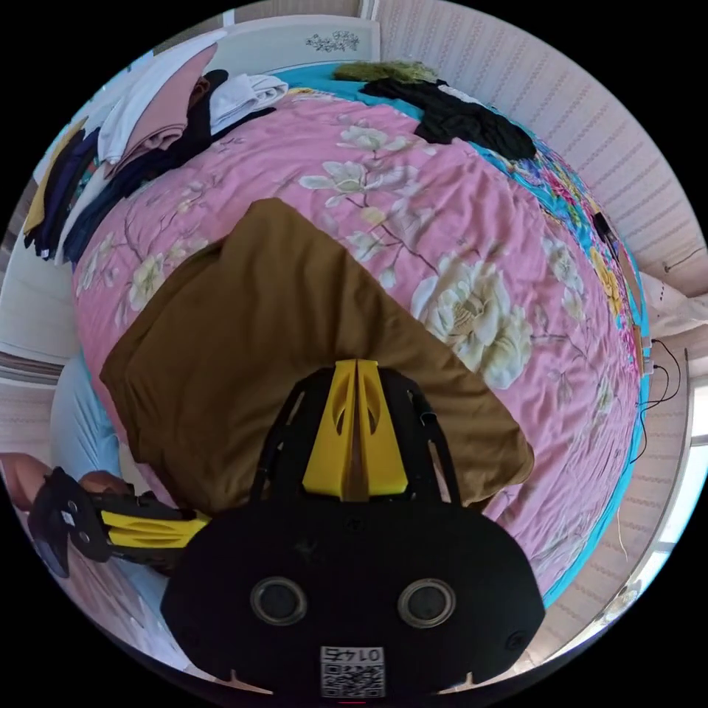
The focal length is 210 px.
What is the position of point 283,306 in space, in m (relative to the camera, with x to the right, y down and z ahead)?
(-0.065, -0.051, 0.183)

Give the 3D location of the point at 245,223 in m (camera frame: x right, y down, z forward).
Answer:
(-0.112, -0.144, 0.171)

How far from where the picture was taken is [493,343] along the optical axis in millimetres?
206

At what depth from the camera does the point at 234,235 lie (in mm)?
171

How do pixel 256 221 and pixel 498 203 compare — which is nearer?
pixel 256 221

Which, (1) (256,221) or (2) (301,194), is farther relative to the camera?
(2) (301,194)

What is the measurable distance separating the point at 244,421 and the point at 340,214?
25.3 centimetres

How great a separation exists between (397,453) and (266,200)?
0.858 ft

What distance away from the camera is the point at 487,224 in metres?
0.22

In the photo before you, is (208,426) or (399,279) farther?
(399,279)

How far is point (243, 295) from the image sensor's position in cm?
18.1

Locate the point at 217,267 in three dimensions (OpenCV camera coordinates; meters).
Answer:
(-0.142, -0.098, 0.176)

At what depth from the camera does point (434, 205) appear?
0.22m

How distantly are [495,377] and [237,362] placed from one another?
0.27 meters

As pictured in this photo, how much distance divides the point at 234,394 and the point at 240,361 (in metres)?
0.03

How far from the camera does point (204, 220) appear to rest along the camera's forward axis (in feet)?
0.64

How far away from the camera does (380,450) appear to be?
69 millimetres

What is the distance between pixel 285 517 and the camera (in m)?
0.04

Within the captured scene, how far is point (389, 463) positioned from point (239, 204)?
323 millimetres

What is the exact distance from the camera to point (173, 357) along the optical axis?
0.17 m
